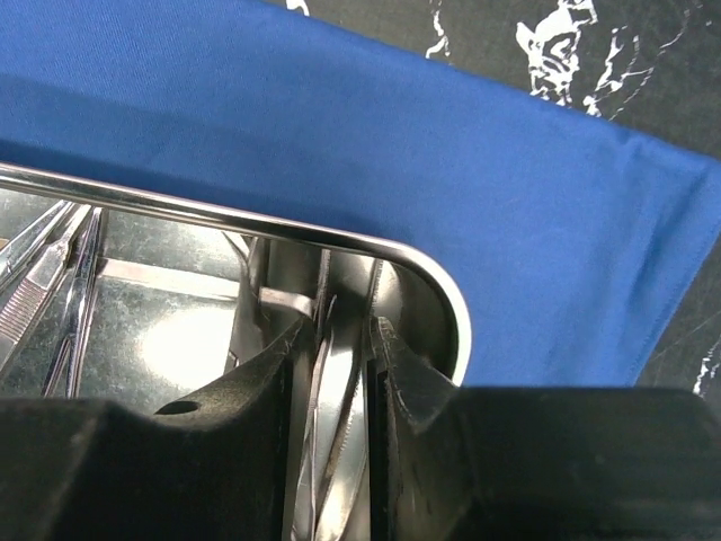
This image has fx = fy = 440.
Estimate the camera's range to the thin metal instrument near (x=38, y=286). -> ~145 millimeters
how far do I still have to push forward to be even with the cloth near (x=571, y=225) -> ~32 millimeters
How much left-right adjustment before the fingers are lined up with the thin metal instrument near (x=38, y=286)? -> Left by 98 millimeters
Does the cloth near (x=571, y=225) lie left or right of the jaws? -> Right
